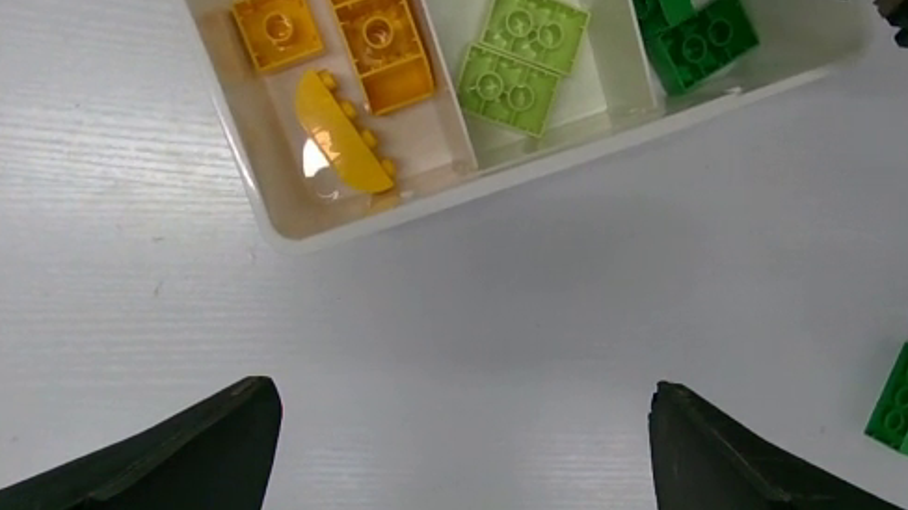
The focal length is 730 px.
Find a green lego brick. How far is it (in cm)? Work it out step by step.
Position in the image: (533, 28)
Opposite edges: (490, 12), (579, 44)
Span in the image = √((579 − 490)² + (44 − 12)²) = 95 px
Actual span ≈ 4.6 cm
Depth = focal length × actual span / span in the image = 730 × 4.6 / 95 = 35.3 cm
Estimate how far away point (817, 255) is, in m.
0.43
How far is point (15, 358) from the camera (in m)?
0.36
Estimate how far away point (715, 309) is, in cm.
42.3
